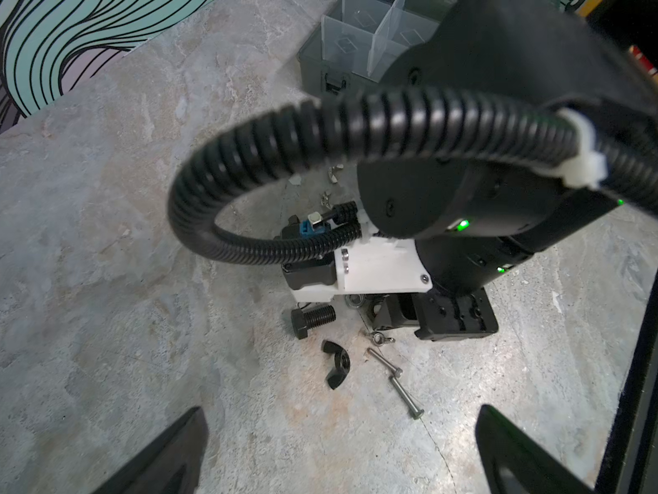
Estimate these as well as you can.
In image terms, the vertical direction the black bolt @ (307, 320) must move to reach the thin screw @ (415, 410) is down.
With respect to the fingertips, the thin screw shows up on the right side of the frame.
Which way the black bolt moves to reach the thin screw, left or right in the image: right.
